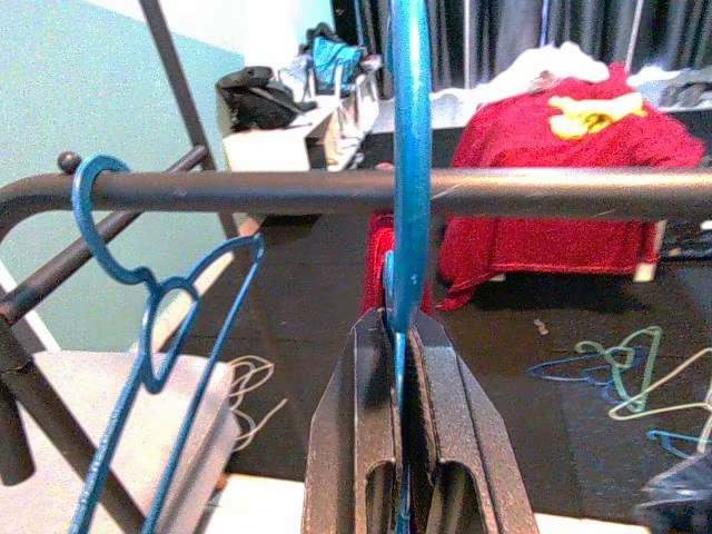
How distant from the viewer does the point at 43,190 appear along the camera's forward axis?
198 millimetres

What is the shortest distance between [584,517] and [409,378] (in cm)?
112.4

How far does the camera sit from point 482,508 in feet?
0.206

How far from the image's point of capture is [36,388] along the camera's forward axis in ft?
0.937

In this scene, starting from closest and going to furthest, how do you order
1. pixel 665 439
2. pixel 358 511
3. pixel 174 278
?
pixel 358 511
pixel 174 278
pixel 665 439

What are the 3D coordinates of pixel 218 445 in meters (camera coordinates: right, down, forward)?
(-0.305, 0.415, 1.007)

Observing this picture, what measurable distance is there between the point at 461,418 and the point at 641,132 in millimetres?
1575

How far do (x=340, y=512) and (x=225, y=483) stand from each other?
4.172 ft

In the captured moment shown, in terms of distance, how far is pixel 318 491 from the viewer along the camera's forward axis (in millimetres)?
64

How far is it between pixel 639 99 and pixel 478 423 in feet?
5.816

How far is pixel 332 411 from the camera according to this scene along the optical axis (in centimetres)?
7.6

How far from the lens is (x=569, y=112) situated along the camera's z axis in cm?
151.9

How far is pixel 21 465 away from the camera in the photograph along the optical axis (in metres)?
0.287

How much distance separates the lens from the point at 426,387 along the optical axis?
7.6 cm

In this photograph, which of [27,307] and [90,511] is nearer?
[90,511]

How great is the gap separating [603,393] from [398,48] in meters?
1.395

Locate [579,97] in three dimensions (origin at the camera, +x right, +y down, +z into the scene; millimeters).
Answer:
(823, -597, 1641)

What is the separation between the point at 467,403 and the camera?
0.076 meters

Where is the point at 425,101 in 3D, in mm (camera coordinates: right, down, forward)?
(10, -23, 65)

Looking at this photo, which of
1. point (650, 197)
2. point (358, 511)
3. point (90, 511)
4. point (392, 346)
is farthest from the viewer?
point (90, 511)

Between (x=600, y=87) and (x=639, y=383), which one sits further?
(x=600, y=87)

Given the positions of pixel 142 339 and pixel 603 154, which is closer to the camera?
pixel 142 339
